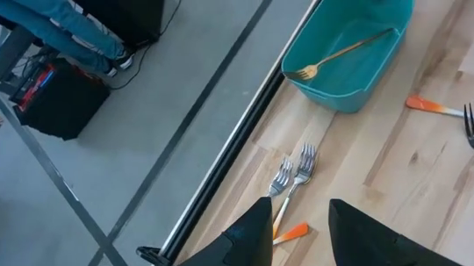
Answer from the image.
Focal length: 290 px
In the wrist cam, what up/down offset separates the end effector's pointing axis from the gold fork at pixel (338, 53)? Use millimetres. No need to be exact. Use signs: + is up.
62
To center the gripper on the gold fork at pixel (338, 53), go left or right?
right
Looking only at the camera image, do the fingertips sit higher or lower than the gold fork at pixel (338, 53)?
lower
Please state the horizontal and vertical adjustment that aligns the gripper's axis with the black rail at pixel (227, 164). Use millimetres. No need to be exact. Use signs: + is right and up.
[-102, -135]
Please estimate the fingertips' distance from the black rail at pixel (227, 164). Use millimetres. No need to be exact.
441
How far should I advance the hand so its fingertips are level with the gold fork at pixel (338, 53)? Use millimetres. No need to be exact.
410
